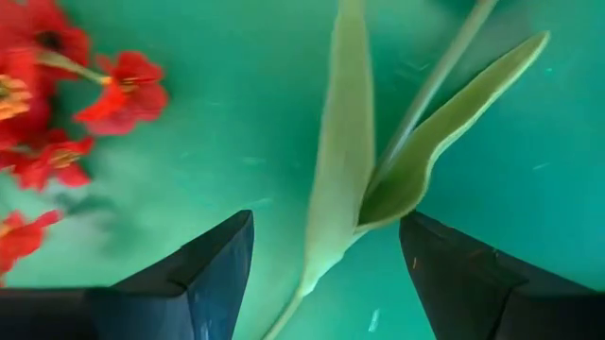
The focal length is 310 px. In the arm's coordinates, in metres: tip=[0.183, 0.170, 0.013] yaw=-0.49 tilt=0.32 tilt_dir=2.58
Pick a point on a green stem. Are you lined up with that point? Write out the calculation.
Green stem: at (51, 59)
Where the gripper would land: (331, 218)
Error right in the picture: about -0.107 m
Error up in the picture: about 0.053 m
Picture right, in the arm's axes = (cos(yaw), sin(yaw)) = (cos(-0.49), sin(-0.49)) = (0.882, -0.471)
Picture up, in the arm's axes = (-sin(yaw), cos(yaw)) = (0.471, 0.882)
Move = error right * picture right + error up * picture up = -0.107 * (0.882, -0.471) + 0.053 * (0.471, 0.882) = (-0.069, 0.097) m
Target = tip + move = (0.183, 0.170) + (-0.069, 0.097) = (0.114, 0.267) m
Length of the move = sqrt((-0.069)^2 + 0.097^2) = 0.119 m
Lined up (within 0.02 m)? 0.119 >= 0.02, so no
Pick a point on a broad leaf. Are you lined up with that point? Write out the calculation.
Broad leaf: at (398, 194)
Where the gripper would land: (331, 218)
Error right in the picture: about 0.022 m
Error up in the picture: about 0.012 m
Picture right, in the arm's axes = (cos(yaw), sin(yaw)) = (cos(-0.49), sin(-0.49)) = (0.882, -0.471)
Picture up, in the arm's axes = (-sin(yaw), cos(yaw)) = (0.471, 0.882)
Move = error right * picture right + error up * picture up = 0.022 * (0.882, -0.471) + 0.012 * (0.471, 0.882) = (0.025, 0.000) m
Target = tip + move = (0.183, 0.170) + (0.025, 0.000) = (0.208, 0.170) m
Length of the move = sqrt(0.025^2 + 0.000^2) = 0.025 m
Lined up (within 0.02 m)? 0.025 >= 0.02, so no
